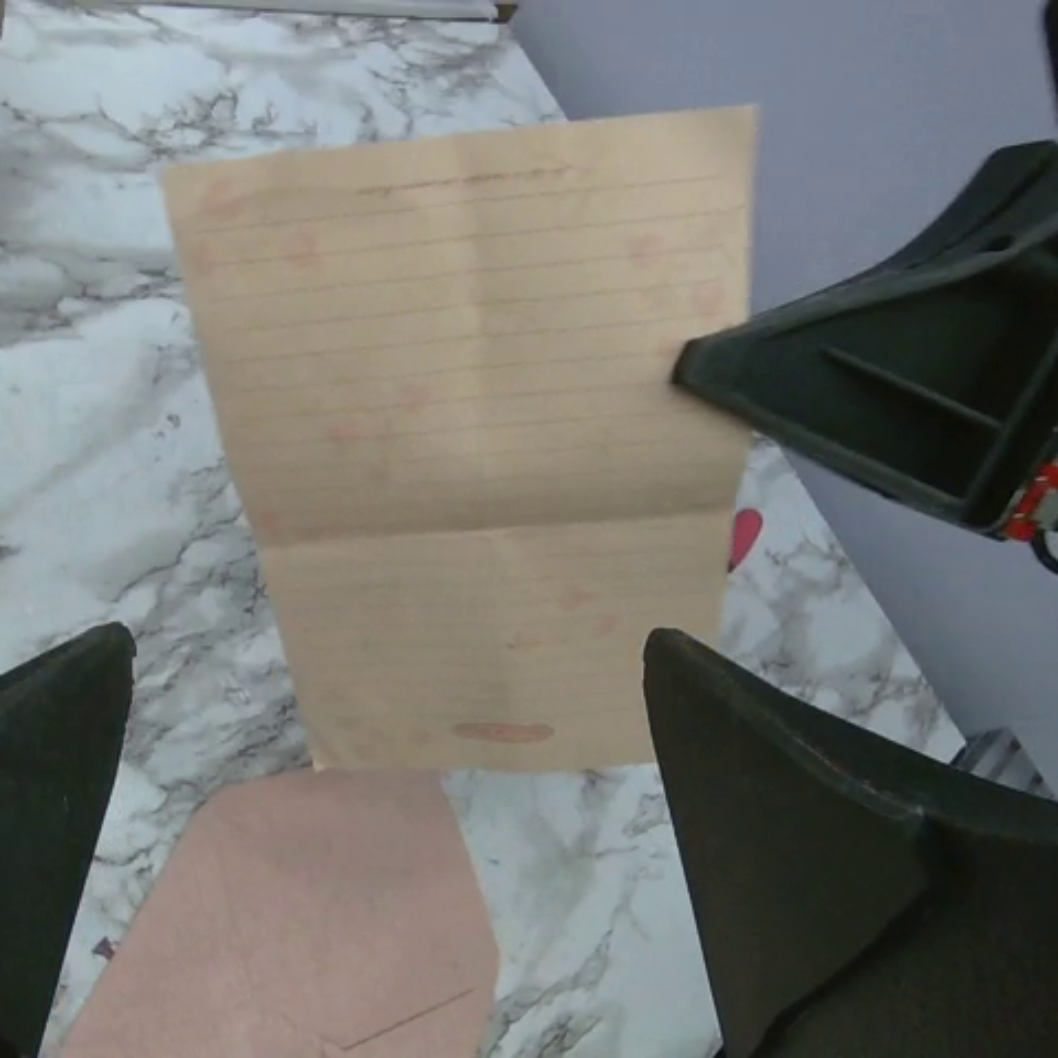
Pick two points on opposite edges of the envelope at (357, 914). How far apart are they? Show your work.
Actual span: about 16.0 cm
Edges: (139, 914), (486, 914)
Span in the image = 486 - 139 = 347 px
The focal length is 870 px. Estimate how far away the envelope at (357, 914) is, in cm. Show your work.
Depth = focal length * actual span / span in the image = 870 * 16.0 / 347 = 40.1 cm
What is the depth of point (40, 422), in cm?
40.7
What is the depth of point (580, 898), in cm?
44.3
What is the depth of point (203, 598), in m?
0.411
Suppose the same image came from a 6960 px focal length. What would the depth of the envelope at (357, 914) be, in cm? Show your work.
Depth = focal length * actual span / span in the image = 6960 * 16.0 / 347 = 320.9 cm
